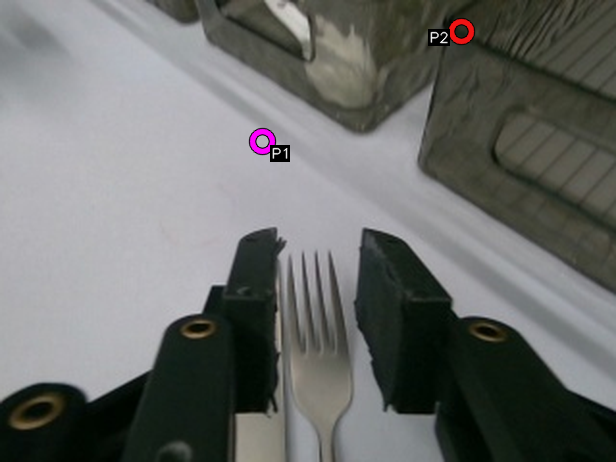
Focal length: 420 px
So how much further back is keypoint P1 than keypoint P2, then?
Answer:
Approx. 8.0 cm.
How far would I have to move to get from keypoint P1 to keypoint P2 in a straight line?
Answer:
Approx. 11.5 cm.
